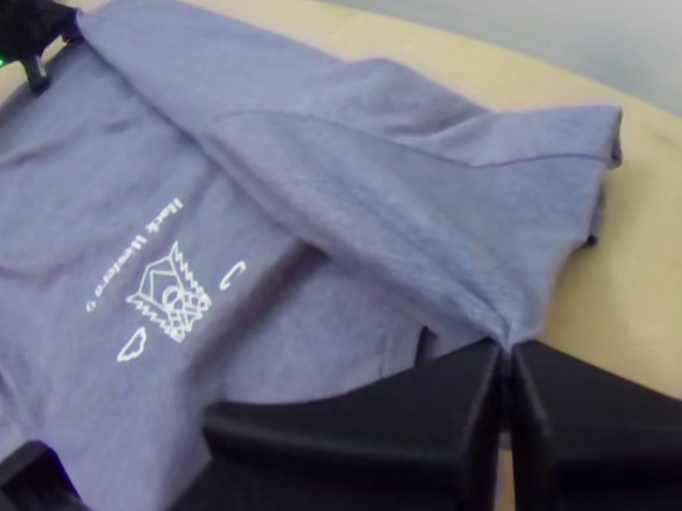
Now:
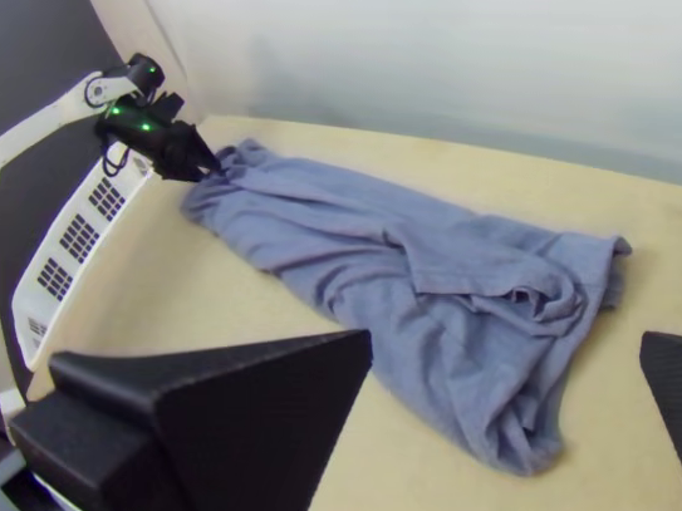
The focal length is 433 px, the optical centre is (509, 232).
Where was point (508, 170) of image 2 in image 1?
[437, 46]
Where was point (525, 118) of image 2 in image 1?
[460, 18]
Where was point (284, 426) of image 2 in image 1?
on the gripper
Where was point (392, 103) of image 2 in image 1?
out of view
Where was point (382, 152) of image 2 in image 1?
[273, 10]
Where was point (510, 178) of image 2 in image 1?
[439, 55]
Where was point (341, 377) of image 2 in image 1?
on the gripper
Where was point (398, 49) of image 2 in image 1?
out of view
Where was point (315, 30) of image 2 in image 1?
out of view
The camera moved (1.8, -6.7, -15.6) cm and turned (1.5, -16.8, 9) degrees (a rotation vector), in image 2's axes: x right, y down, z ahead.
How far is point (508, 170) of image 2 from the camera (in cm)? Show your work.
Same point in image 1: (437, 46)
Lens distortion: too large to triangulate
Estimated depth: about 48.6 cm
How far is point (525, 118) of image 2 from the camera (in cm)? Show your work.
Same point in image 1: (460, 18)
Lens distortion: too large to triangulate
Estimated depth: about 61.5 cm
